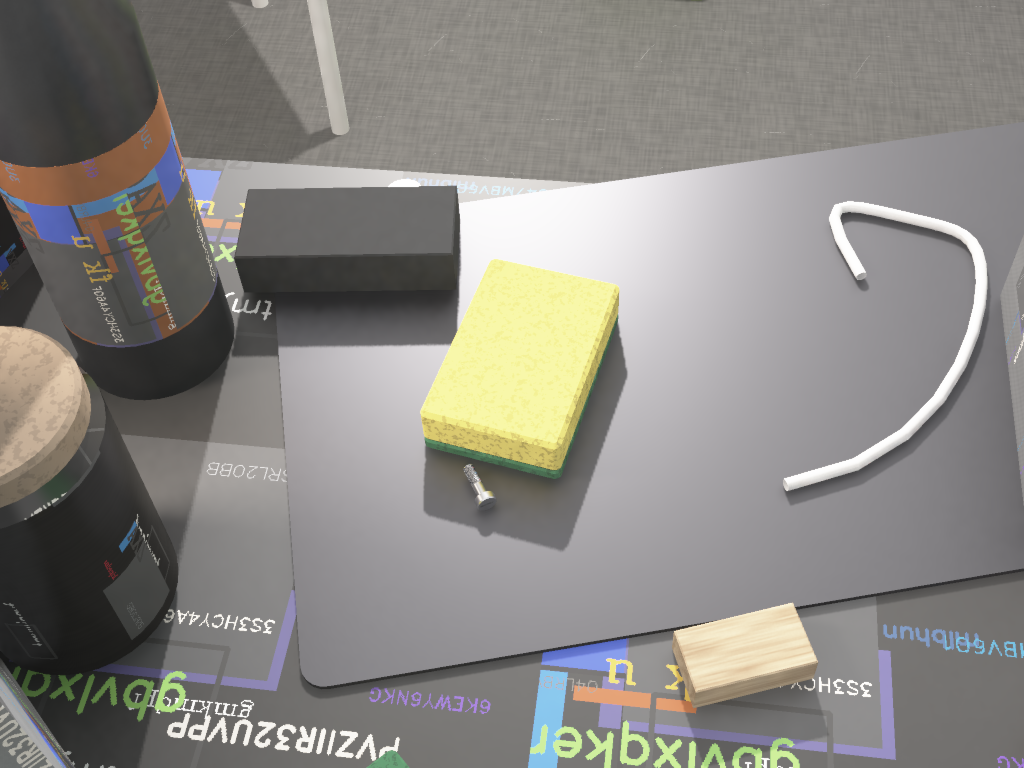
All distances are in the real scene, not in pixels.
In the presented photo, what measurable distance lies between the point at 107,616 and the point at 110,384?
147 mm

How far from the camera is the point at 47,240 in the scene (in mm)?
540

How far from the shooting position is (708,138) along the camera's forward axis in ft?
6.599

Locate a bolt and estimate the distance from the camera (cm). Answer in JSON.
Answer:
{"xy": [481, 493], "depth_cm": 56.8}

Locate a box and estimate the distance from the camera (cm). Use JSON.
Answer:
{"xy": [349, 239], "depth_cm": 64.4}

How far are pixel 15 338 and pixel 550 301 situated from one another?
0.808ft

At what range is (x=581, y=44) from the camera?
7.111 feet

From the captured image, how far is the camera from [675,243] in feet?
2.199

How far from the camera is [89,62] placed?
482 millimetres

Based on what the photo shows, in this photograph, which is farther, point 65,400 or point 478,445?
point 478,445

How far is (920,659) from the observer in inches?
20.66

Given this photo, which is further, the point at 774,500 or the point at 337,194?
the point at 337,194

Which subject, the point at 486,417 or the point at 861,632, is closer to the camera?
the point at 861,632

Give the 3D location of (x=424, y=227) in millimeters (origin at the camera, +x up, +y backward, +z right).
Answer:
(78, -647, -44)

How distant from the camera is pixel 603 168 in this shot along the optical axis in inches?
77.90

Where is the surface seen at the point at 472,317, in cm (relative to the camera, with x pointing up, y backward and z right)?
(3.1, -61.0, -1.9)

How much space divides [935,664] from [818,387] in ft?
0.471

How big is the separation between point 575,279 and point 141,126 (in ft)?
0.701

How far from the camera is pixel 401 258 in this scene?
0.638m
